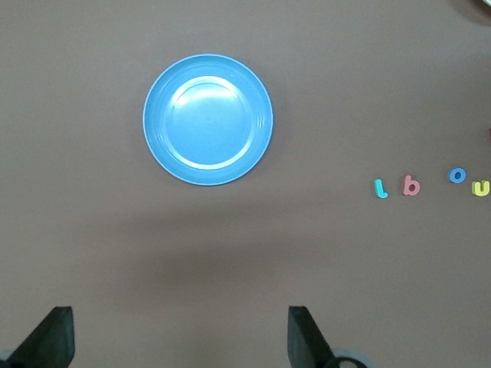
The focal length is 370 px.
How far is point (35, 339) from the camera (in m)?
0.12
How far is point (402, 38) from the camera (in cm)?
55.2
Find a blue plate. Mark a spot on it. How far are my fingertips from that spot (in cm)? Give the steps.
Where the fingertips would meet: pixel (181, 314), depth ≈ 16.4 cm
Blue plate: pixel (207, 109), depth ≈ 56.5 cm
Forward = object depth - fingertip depth = 56.5 - 16.4 = 40.1 cm
Right of the fingertips ≈ 1.4 cm
Down from the fingertips ≈ -16.7 cm
Straight-line distance = √(forward² + right² + down²) = √(40.1² + 1.4² + (-16.7)²) = 43.5 cm
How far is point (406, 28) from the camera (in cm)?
54.9
